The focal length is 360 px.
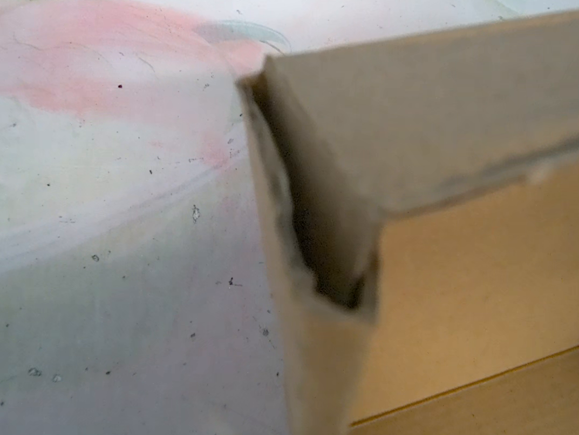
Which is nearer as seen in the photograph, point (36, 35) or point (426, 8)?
point (36, 35)

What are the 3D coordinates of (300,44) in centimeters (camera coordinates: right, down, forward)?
(0.7, -9.6, 22.6)

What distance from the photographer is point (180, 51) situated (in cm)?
21.8

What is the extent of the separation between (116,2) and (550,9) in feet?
0.936

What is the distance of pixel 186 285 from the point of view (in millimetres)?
168

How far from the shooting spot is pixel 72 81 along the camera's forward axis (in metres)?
0.205

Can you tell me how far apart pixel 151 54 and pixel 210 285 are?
130mm

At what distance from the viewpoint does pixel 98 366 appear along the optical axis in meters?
0.153

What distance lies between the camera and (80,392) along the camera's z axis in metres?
0.149

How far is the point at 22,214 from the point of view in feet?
0.577

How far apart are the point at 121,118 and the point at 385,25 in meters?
0.168

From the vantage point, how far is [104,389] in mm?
150

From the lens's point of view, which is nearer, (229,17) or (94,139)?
(94,139)

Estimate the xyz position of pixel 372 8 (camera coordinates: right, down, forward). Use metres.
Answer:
(0.054, -0.125, 0.242)

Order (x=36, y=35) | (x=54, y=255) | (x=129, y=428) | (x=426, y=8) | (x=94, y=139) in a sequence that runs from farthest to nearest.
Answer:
(x=426, y=8), (x=36, y=35), (x=94, y=139), (x=54, y=255), (x=129, y=428)

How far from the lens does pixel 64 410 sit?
0.146 meters

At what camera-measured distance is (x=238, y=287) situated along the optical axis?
6.67 inches

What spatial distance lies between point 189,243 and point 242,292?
0.112ft

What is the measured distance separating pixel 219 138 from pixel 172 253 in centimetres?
6.3

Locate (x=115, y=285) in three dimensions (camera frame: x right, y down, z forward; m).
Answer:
(-0.078, 0.029, 0.166)

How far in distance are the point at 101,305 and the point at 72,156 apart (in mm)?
73

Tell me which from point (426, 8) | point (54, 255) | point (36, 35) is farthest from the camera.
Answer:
point (426, 8)

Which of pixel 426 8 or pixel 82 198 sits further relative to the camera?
pixel 426 8
